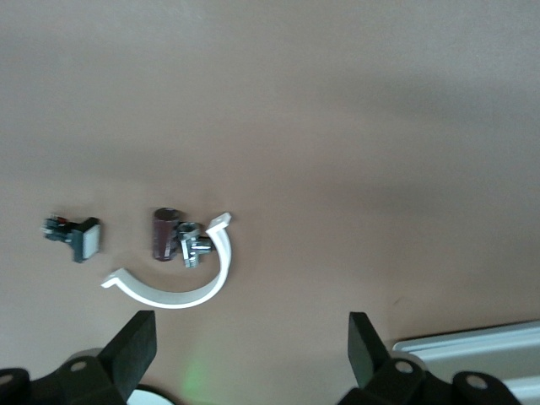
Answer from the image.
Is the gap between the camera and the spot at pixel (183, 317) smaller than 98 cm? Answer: Yes.
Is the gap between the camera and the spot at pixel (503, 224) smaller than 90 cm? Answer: Yes.
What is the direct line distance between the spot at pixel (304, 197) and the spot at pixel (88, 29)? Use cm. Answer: 27.8 cm
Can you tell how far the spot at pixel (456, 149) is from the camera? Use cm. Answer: Close to 35.9 cm.
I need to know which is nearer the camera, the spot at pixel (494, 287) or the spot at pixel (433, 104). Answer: I'd say the spot at pixel (433, 104).
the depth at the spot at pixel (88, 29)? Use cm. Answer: 31.2 cm.
